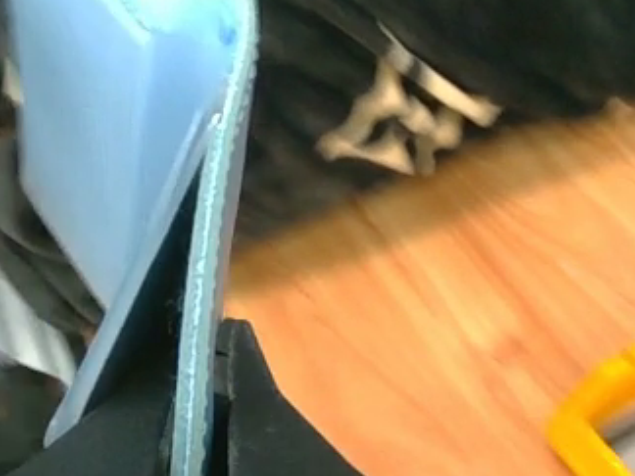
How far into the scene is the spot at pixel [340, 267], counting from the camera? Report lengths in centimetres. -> around 68 cm
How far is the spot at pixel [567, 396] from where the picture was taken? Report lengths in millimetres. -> around 595 mm
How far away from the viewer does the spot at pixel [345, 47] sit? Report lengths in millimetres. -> around 544 mm
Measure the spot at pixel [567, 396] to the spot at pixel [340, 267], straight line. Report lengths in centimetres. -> around 20 cm
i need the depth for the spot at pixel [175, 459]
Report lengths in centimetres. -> around 9 cm
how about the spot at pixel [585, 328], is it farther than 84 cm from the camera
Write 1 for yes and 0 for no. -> 0
